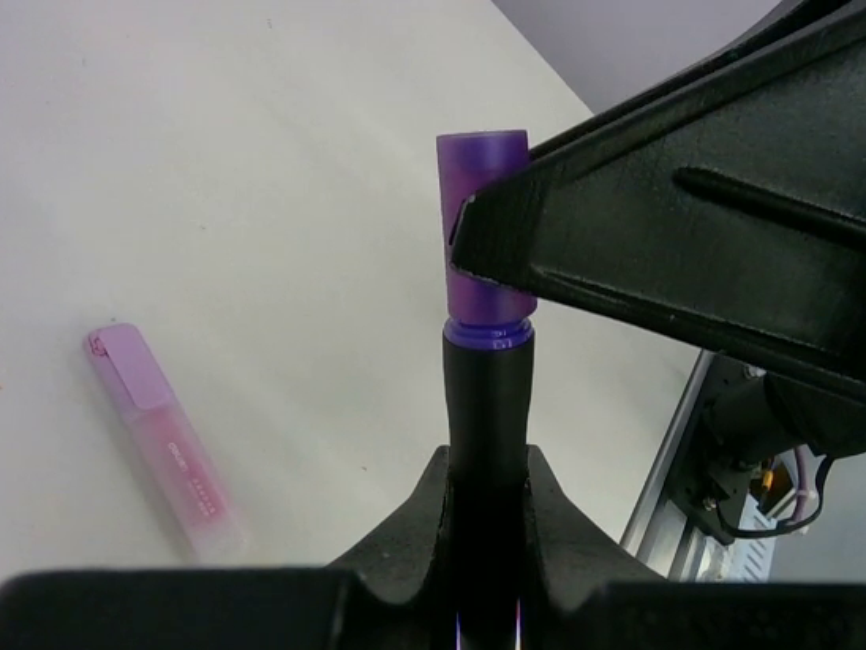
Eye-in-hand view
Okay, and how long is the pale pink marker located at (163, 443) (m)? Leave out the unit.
0.111

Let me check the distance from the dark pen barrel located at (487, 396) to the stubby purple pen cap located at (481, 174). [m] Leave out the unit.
0.036

